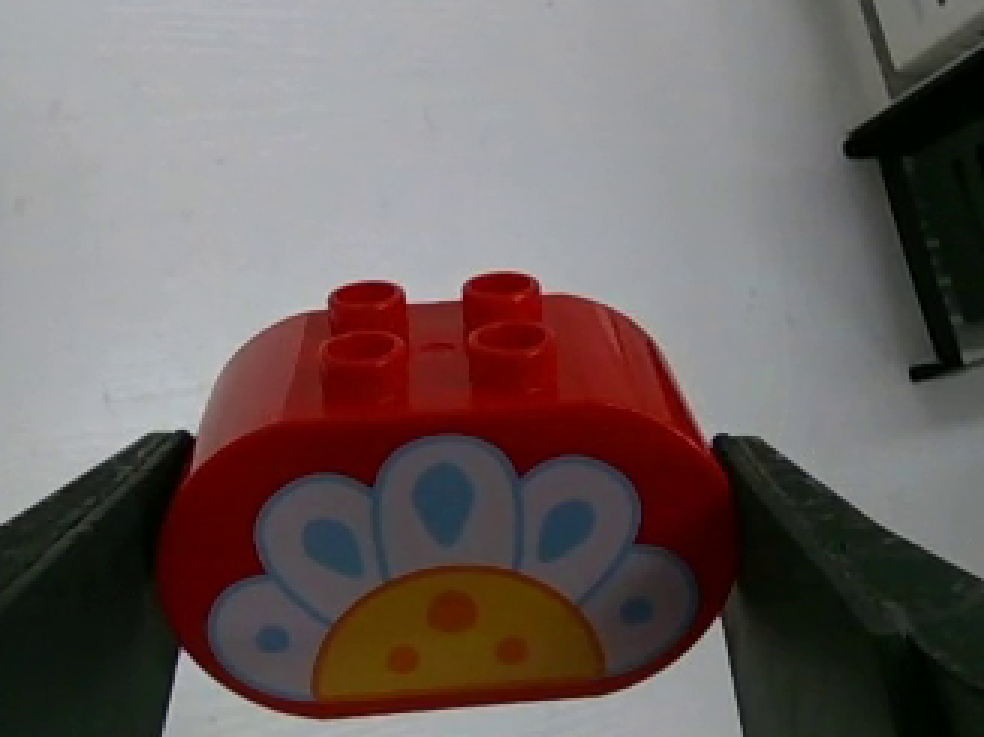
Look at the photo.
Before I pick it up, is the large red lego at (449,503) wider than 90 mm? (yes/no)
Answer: no
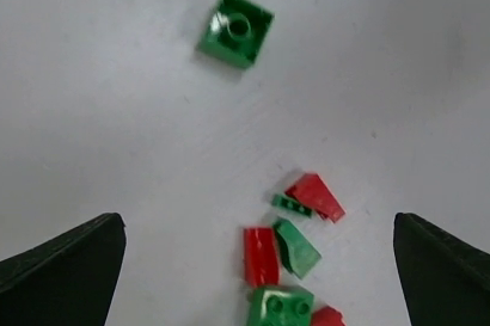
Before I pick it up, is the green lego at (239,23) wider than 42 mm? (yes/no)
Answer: no
